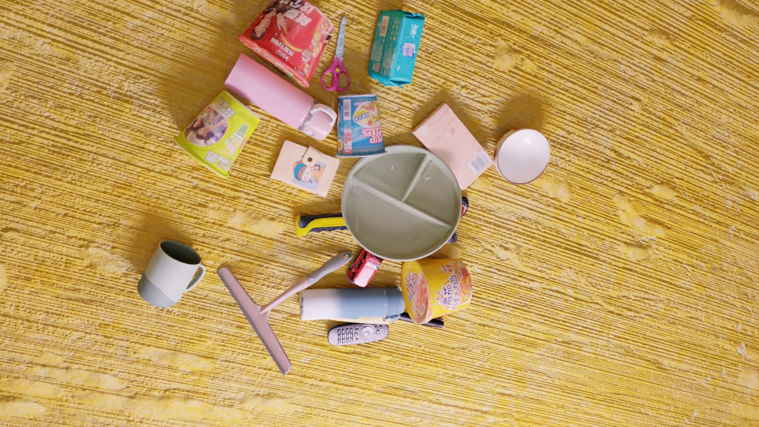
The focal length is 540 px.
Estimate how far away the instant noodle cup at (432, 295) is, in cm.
113.4
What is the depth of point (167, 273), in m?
0.993
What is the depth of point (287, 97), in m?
0.922
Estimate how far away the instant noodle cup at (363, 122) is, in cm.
99.9
